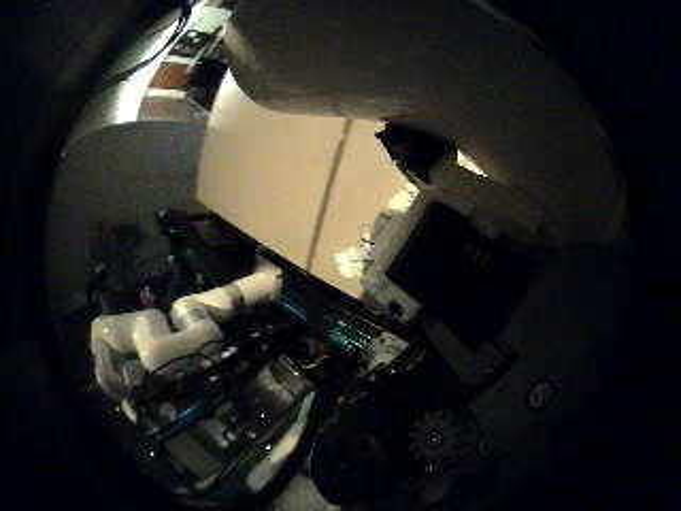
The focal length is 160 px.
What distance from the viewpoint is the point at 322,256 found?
348 mm

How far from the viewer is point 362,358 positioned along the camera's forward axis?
0.423m

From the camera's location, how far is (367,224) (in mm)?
288

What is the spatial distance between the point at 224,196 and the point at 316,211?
1.403 ft

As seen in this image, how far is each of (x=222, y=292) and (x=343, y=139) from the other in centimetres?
47.7

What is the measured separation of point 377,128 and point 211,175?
69.6 centimetres

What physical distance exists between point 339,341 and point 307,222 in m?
0.373

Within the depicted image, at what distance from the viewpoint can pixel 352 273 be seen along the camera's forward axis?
0.256 m

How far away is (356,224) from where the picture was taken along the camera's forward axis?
0.982 feet

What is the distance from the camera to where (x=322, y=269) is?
13.99 inches

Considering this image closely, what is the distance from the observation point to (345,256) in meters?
0.291

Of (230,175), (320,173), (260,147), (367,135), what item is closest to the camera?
(367,135)

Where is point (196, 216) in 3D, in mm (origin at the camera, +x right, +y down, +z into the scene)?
(-928, -233, 816)

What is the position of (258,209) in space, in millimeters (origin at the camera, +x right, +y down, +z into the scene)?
(-226, -118, 416)

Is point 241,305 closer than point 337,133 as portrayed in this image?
No

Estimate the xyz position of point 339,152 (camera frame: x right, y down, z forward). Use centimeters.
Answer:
(0.0, -19.5, 28.5)

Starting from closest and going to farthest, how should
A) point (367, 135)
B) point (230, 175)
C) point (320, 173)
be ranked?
point (367, 135) → point (320, 173) → point (230, 175)

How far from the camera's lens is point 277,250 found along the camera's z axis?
16.00 inches

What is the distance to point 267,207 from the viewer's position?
399 mm

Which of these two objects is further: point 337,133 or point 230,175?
point 230,175

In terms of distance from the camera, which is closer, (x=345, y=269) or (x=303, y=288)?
(x=345, y=269)

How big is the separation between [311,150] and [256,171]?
19.7 cm

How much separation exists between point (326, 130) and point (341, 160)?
80 millimetres
